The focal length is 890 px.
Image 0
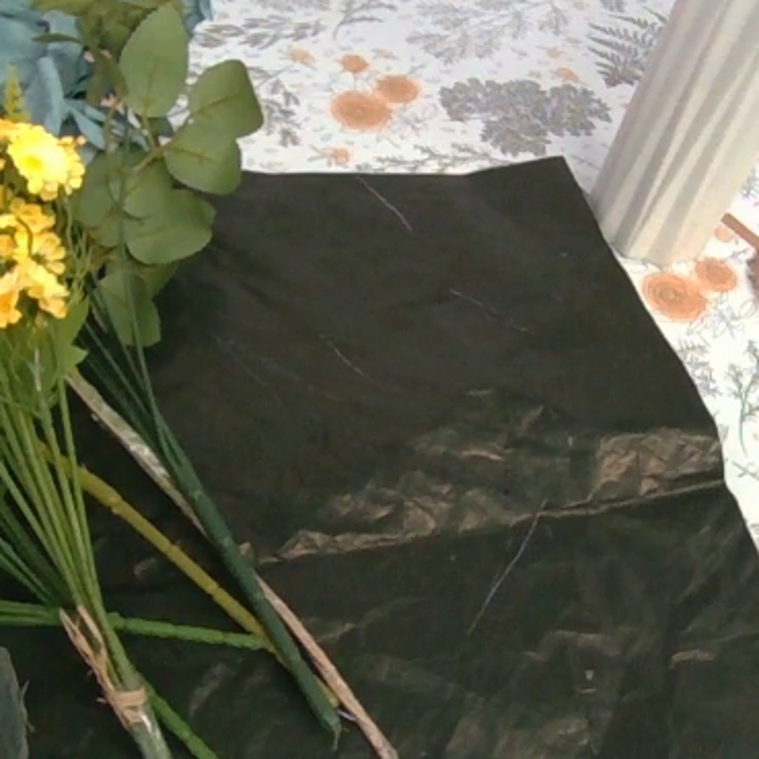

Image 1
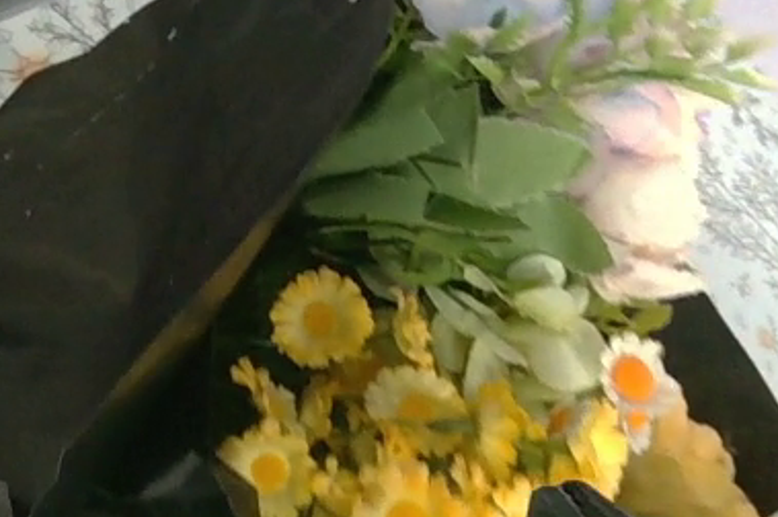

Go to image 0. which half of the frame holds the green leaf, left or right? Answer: left
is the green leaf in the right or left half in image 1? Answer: right
